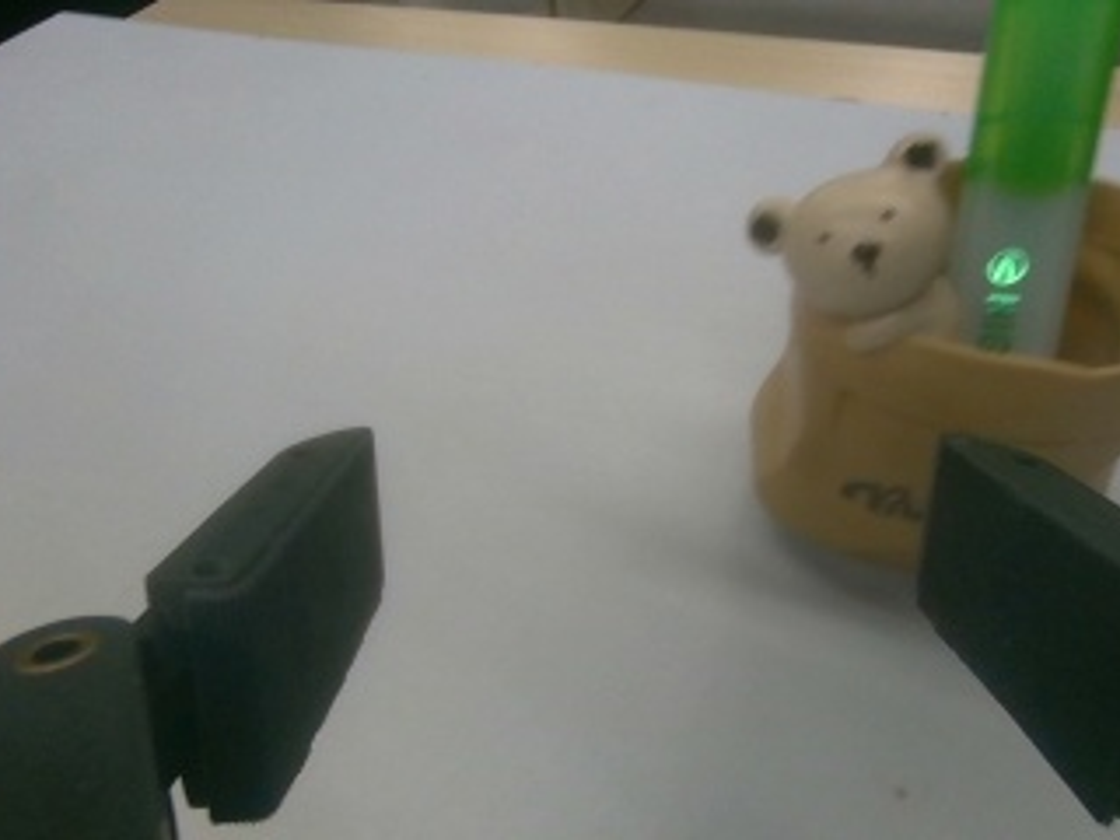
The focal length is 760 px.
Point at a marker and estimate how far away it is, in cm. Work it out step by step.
Position in the image: (1058, 36)
Opposite edges: (968, 158), (1085, 181)
Size in the image = √((1085 − 968)² + (181 − 158)²) = 119 px
Physical size ≈ 2.3 cm
Depth = focal length × physical size ÷ size in the image = 760 × 2.3 ÷ 119 = 14.7 cm
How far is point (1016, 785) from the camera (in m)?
0.16
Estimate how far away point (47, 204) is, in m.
0.37
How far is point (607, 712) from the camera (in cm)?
18.4
